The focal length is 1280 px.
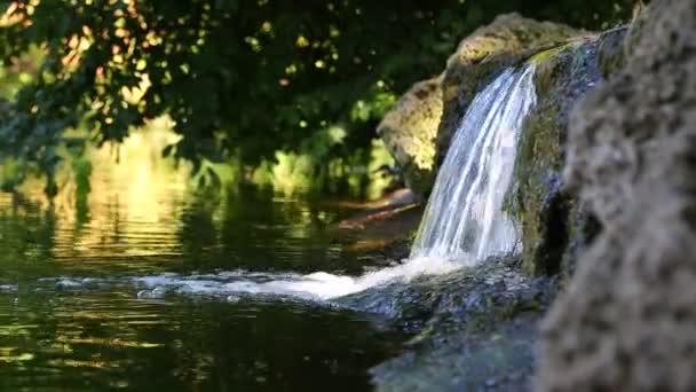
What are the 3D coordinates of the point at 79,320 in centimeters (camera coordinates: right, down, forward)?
(-126, 58, 601)

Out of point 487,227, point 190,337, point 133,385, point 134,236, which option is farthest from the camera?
point 134,236

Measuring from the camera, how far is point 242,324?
589 centimetres

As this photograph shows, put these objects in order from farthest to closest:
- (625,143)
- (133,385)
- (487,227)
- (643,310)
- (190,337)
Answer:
(487,227)
(190,337)
(133,385)
(625,143)
(643,310)

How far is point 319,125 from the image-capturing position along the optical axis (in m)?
13.4

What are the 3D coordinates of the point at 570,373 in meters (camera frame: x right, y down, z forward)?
(0.53, 0.42, 3.04)

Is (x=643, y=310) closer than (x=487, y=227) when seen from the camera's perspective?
Yes

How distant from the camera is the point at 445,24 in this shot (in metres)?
12.6

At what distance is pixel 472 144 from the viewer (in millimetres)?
8086

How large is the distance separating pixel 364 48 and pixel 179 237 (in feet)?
12.6

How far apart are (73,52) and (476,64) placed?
4636 millimetres

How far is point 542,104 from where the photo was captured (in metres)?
6.41

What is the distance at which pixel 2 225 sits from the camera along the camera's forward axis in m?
11.0

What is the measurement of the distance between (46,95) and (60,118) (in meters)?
0.34

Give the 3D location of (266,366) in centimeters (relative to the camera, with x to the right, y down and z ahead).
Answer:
(-32, 67, 504)

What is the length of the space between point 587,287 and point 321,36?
1058 cm

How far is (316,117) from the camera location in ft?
43.8

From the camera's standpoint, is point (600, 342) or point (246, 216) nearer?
point (600, 342)

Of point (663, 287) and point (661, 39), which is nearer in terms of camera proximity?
point (663, 287)

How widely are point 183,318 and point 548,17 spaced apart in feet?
25.2

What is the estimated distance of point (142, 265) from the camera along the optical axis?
813cm

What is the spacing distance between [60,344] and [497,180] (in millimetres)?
3060

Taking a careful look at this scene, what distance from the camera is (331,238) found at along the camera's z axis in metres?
10.2
